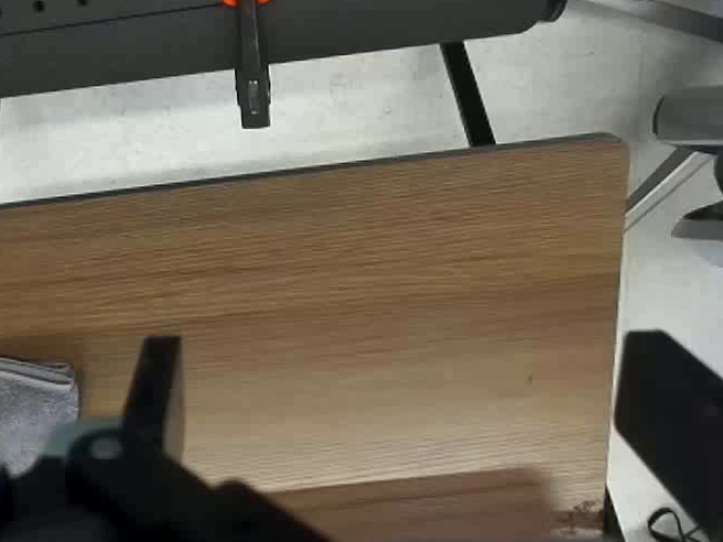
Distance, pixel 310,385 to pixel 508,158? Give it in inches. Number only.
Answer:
9.3
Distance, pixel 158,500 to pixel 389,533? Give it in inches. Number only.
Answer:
26.2
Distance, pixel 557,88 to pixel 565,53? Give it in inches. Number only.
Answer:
2.4
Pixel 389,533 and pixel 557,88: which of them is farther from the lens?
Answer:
pixel 557,88
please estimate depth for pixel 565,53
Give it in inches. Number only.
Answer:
57.2
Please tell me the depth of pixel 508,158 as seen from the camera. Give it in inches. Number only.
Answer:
23.7
